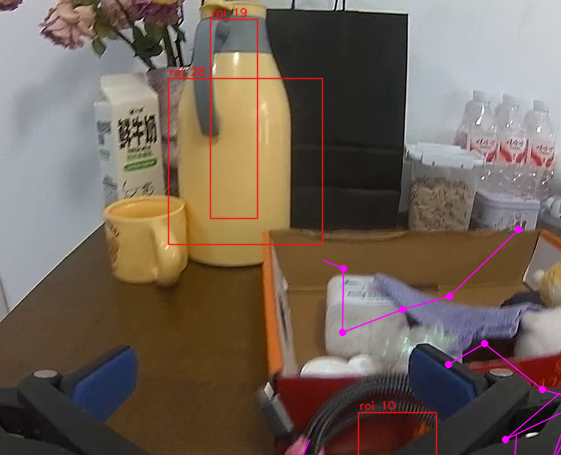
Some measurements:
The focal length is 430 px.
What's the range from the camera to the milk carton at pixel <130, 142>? 54.4 cm
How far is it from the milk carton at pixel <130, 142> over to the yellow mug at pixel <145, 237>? 17.2 cm
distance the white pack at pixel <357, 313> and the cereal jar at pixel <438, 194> 34.2 cm
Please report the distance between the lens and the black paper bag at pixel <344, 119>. 59.8 cm
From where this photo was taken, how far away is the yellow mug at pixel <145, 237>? 44.1 cm
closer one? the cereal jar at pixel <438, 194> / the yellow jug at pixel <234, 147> the yellow jug
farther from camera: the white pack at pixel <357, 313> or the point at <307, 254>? the point at <307, 254>
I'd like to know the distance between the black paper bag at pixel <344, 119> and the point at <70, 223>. 56.0 cm
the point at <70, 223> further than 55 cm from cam yes
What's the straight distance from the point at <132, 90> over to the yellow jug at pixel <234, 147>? 19.8 cm
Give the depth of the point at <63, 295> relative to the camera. 43.1 cm
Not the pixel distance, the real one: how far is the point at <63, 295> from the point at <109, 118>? 24.0 cm
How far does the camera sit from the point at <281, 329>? 27.4 cm
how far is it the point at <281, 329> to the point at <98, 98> 44.5 cm
